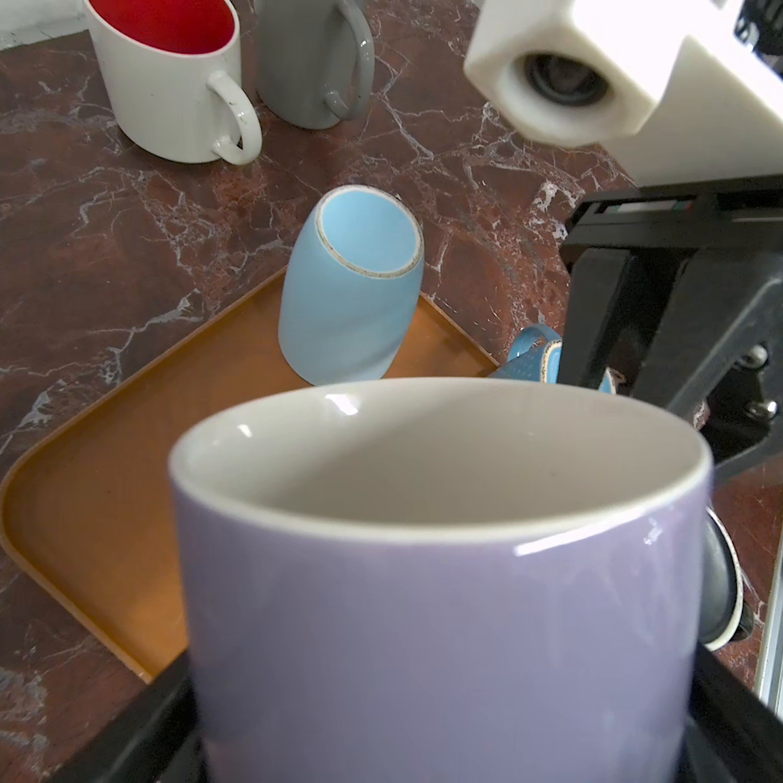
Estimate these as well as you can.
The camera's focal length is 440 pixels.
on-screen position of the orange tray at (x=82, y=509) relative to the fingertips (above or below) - Above.
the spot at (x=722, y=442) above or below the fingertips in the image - Above.
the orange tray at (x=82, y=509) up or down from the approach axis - Down.
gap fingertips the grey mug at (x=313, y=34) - 383 millimeters.
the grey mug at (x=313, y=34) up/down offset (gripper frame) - Up: 161 millimeters.
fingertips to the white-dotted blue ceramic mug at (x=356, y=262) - 172 millimeters.
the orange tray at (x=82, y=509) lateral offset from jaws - Left: 185 millimeters.
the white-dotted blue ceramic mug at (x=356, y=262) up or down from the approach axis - Up.
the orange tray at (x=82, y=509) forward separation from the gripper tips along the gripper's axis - 116 millimeters.
